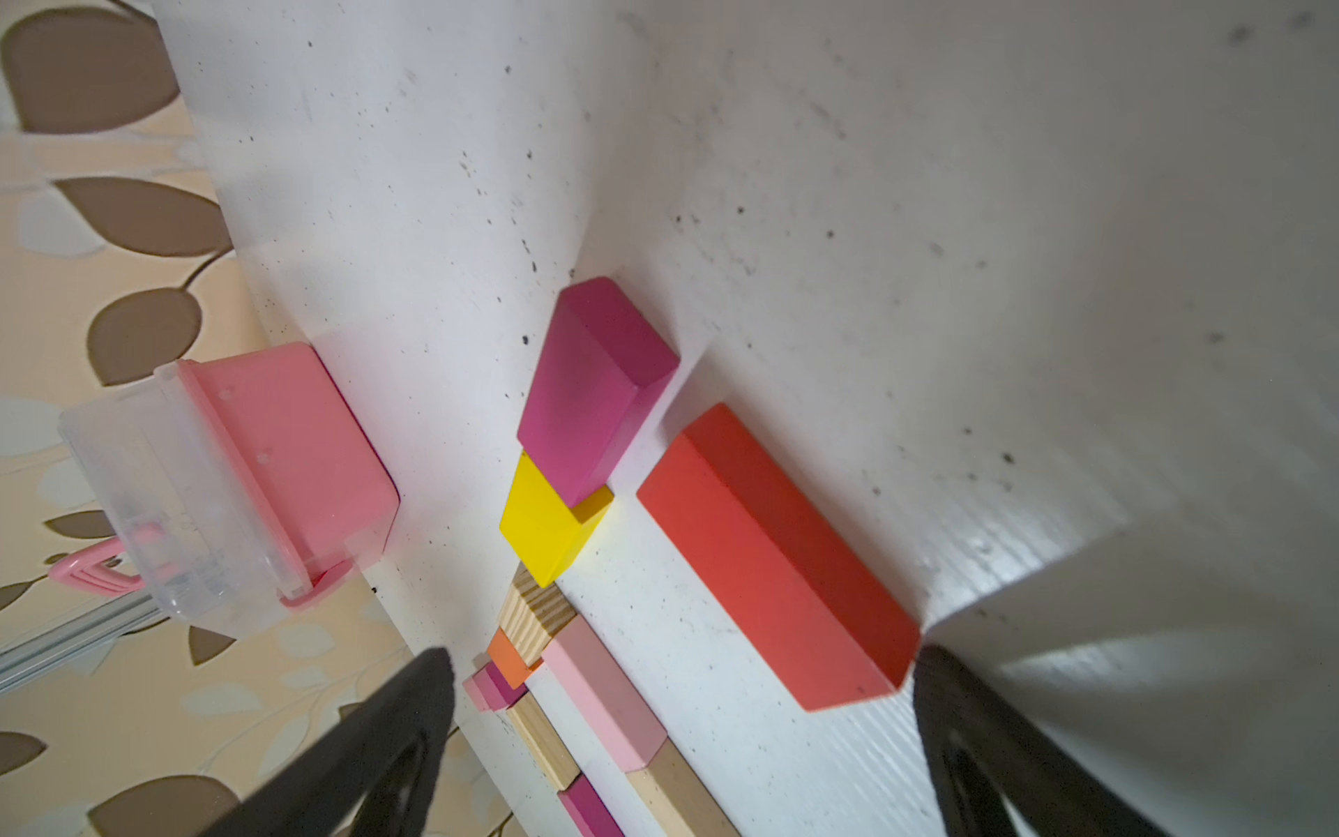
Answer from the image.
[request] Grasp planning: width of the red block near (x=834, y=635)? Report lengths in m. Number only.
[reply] 0.030
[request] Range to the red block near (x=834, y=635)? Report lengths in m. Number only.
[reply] 0.091
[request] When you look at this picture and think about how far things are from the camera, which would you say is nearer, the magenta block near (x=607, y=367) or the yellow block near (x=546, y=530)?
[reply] magenta block
